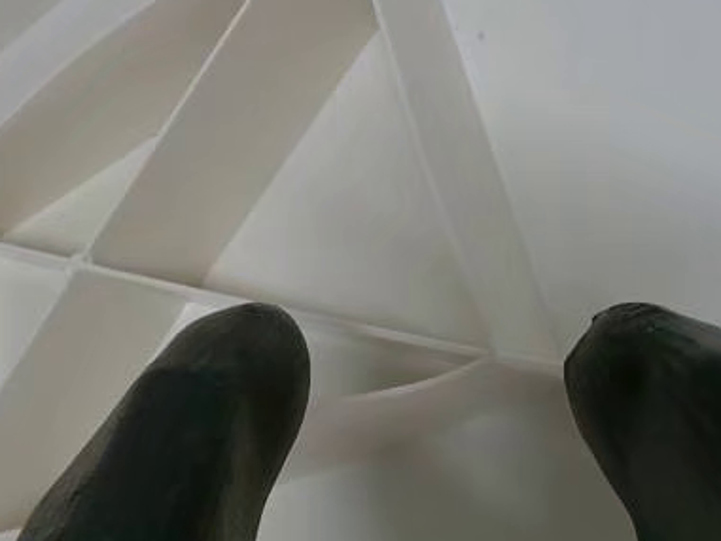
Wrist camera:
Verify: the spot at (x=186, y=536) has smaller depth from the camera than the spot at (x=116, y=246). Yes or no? yes
